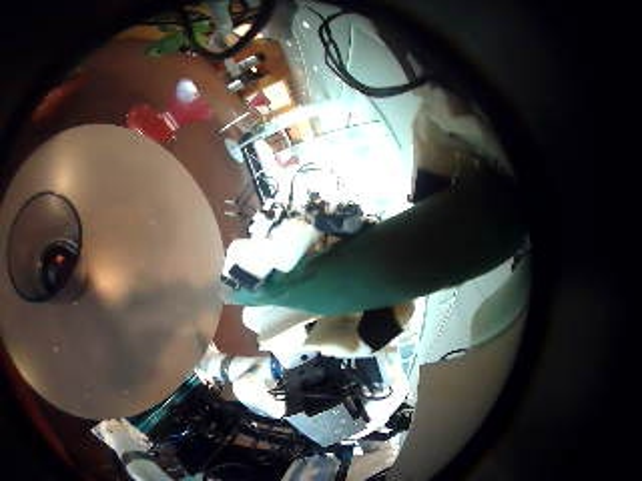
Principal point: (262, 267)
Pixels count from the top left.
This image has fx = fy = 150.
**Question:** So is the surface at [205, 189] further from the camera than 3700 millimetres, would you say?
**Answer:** no

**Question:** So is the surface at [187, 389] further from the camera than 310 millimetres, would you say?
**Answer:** yes

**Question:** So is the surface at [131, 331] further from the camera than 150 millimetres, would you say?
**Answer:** yes

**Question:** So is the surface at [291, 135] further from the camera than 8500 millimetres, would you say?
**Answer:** no

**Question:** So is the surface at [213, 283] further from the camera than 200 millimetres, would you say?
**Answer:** yes

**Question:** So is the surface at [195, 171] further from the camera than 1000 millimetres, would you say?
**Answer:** yes

